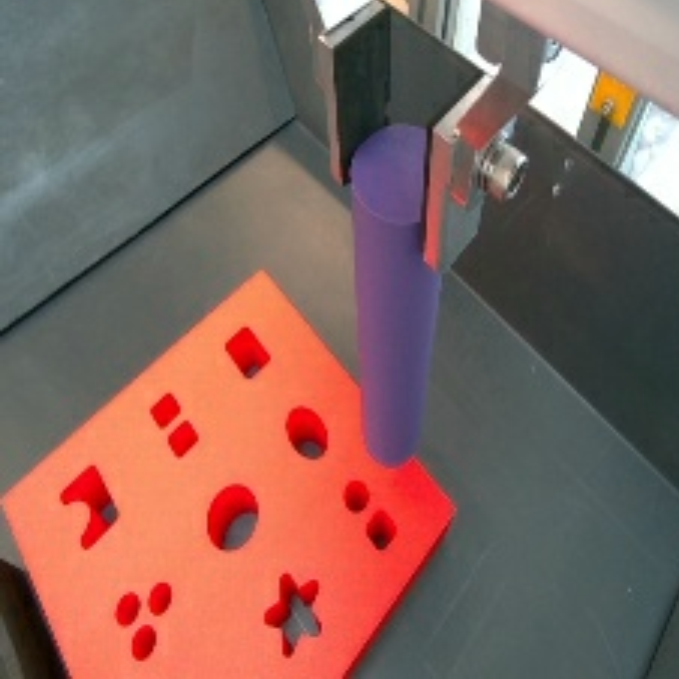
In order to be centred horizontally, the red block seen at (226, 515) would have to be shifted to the right.
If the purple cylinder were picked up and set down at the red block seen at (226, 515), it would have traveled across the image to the left.
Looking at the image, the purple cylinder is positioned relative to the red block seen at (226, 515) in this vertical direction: up.
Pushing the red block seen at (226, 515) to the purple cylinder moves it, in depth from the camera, closer
